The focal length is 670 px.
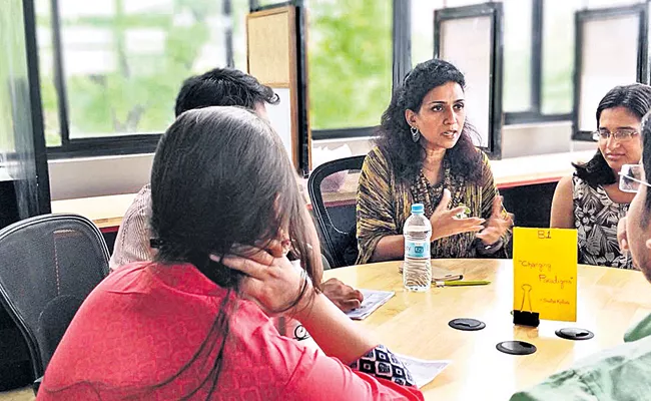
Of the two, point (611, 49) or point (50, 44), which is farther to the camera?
point (611, 49)

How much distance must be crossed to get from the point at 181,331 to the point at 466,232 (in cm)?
151

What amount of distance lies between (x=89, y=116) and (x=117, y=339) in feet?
9.85

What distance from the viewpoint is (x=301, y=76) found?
3.20m

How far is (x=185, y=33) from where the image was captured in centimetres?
388

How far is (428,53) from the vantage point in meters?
4.90

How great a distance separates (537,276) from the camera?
1.48 metres

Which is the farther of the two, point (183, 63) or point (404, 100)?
point (183, 63)

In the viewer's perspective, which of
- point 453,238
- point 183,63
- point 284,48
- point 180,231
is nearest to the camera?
point 180,231

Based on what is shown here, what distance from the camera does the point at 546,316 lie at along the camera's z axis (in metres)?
1.48

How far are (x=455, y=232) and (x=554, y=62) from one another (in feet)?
13.1

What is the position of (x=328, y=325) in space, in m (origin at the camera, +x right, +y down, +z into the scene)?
(0.00, 0.20, 1.09)

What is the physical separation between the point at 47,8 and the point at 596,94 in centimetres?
325

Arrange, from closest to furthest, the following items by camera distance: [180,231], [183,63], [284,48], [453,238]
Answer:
[180,231]
[453,238]
[284,48]
[183,63]

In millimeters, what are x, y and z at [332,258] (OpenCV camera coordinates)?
(23, 200, 2334)

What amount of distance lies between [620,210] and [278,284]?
159cm

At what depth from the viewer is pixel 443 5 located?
196 inches

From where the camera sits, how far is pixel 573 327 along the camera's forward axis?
1.47 m

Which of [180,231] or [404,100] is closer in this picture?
[180,231]

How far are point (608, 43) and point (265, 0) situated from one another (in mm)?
2173

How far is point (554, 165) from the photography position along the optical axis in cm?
416

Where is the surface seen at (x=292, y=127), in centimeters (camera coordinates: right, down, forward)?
(-16, -35, 327)

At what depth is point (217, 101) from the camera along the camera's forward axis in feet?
5.52
